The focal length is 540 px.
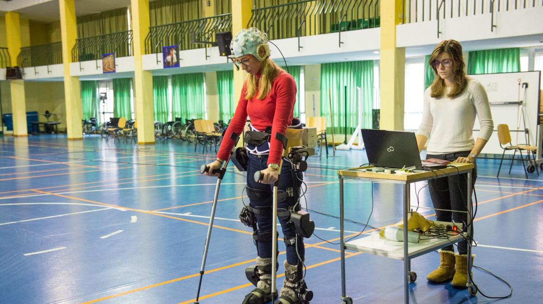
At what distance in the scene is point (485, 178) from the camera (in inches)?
340

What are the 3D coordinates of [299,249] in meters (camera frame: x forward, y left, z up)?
(3.05, -0.16, -0.55)

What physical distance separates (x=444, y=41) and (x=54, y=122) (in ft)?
85.4

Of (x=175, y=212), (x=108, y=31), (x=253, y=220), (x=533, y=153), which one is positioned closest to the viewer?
(x=253, y=220)

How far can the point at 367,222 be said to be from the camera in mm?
5125

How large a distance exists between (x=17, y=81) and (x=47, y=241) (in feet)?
69.7

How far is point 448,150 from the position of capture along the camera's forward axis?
3393 mm

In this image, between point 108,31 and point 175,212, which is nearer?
point 175,212

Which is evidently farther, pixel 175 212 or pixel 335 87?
pixel 335 87

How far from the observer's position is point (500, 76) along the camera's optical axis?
10.8 metres

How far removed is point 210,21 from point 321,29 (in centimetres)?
353

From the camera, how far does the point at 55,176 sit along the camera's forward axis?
9938 millimetres

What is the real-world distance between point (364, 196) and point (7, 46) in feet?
77.2

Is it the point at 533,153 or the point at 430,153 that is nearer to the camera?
the point at 430,153

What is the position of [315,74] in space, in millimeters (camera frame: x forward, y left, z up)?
(16859, -1389, 2443)

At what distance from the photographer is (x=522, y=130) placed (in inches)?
412

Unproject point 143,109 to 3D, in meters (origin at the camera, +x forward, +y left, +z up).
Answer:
(17.55, 4.19, 1.39)

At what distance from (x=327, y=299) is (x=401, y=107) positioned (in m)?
8.56

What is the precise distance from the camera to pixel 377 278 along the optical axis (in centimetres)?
364

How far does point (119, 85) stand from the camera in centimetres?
2484

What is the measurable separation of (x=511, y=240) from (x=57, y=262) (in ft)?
12.3

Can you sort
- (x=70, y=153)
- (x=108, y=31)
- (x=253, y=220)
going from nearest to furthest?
(x=253, y=220) < (x=70, y=153) < (x=108, y=31)

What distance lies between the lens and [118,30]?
78.0 feet
